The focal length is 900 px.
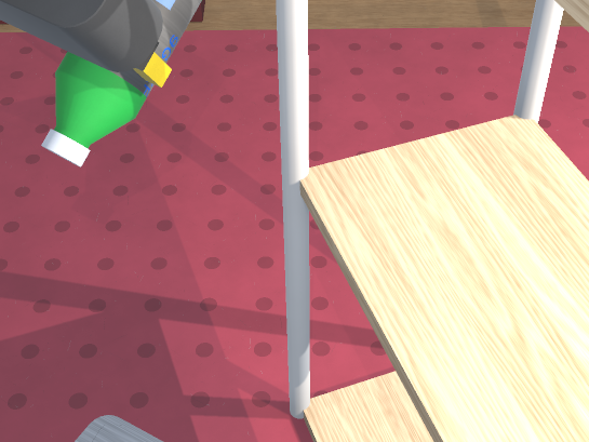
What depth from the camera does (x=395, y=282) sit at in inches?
19.89

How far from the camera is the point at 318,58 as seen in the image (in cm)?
112.8

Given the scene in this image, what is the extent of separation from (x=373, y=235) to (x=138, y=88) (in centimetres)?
19.5

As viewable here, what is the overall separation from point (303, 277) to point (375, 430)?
179 mm

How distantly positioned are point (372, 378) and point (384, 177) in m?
0.264

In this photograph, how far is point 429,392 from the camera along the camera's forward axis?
17.86 inches

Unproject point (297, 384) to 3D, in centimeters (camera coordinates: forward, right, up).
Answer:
(72.5, 0.3, -13.1)

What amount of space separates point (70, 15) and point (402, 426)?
44.0cm

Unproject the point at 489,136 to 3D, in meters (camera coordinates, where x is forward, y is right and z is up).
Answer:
(0.593, 0.129, 0.056)

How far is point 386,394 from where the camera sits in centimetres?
76.2

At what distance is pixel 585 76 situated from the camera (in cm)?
109.5

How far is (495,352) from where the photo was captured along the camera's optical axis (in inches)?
18.51

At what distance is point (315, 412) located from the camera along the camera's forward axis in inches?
29.58

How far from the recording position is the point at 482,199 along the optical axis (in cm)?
55.1

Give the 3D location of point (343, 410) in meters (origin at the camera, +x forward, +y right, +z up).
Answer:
(0.752, 0.041, -0.158)

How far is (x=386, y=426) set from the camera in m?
0.741

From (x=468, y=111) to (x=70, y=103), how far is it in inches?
22.69
